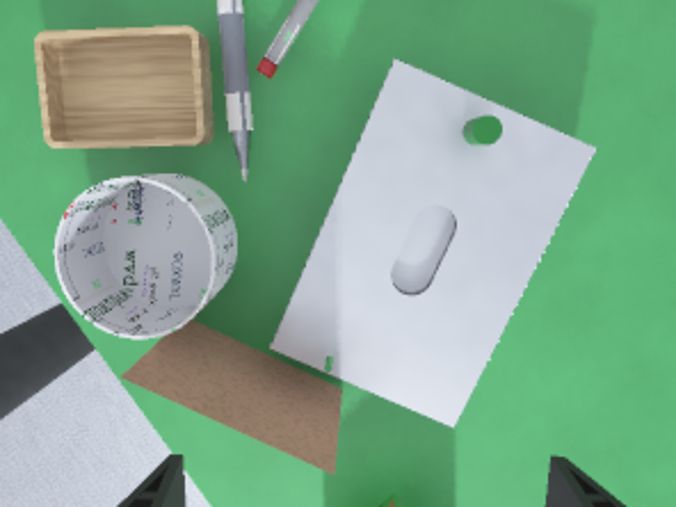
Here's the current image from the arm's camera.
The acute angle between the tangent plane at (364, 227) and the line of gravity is 90°.
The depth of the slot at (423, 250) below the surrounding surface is 9 mm.
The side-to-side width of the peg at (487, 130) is 14 mm.
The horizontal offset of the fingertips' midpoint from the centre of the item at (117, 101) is 179 mm.
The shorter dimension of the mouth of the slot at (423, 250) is 24 mm.
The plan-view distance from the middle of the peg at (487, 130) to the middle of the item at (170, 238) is 194 mm.
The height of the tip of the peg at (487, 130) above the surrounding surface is 35 mm.
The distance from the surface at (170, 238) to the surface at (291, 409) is 134 mm.
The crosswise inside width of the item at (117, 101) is 57 mm.
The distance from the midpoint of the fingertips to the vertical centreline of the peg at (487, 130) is 103 mm.
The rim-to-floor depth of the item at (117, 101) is 22 mm.
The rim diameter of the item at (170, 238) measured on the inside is 84 mm.
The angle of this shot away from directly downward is 9°.
